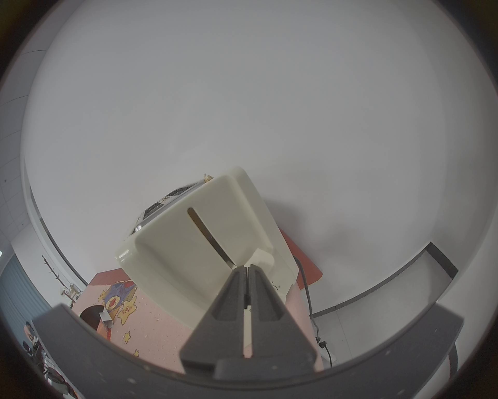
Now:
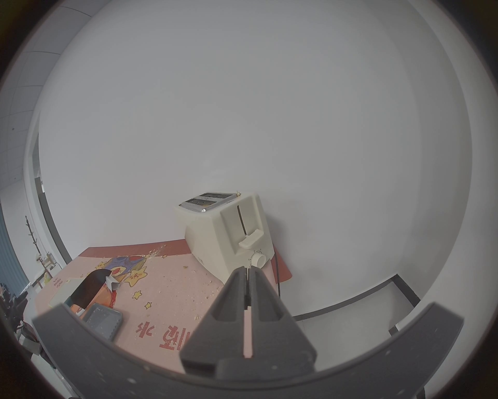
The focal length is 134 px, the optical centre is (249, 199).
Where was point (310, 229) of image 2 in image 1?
[340, 210]
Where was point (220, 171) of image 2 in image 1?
[189, 153]
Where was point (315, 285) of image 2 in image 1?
[348, 275]
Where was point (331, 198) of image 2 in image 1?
[363, 159]
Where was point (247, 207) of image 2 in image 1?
[218, 207]
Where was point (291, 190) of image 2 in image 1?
[305, 157]
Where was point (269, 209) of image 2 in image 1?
[277, 193]
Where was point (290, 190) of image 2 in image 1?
[304, 156]
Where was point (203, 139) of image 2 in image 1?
[157, 115]
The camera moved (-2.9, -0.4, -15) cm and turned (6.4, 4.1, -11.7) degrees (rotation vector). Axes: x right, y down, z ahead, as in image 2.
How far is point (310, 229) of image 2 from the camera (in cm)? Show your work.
Match in image 1: (340, 210)
Lens distortion: too large to triangulate
Depth ~ 45.0 cm
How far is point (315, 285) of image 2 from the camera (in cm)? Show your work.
Match in image 1: (348, 275)
Lens distortion: too large to triangulate
Depth ~ 54.1 cm
